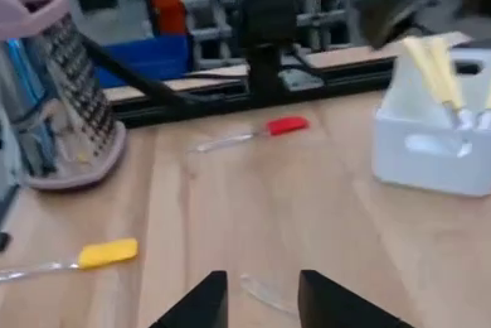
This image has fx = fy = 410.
Suppose a fan blew on the yellow spatula @ (112, 252) from the side that faces the centre of the picture. Which way would it get pushed, right or left? Format: JSON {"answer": "left"}
If a waterline drawn on the image rose steadily from its bottom edge, which of the grater @ (43, 104) or the yellow spatula @ (112, 252) would it reach last? Format: JSON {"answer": "the grater"}
